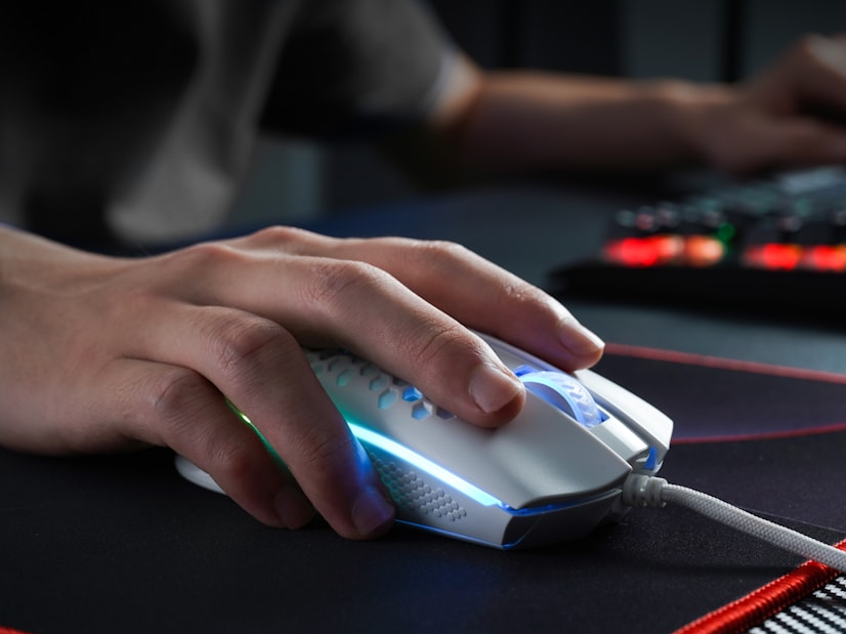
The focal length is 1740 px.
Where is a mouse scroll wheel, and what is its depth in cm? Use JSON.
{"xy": [564, 395], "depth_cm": 40.6}
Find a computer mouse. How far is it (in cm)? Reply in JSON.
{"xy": [504, 461], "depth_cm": 39.1}
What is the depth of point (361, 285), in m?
0.414
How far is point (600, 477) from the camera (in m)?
0.392
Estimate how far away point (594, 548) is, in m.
0.395
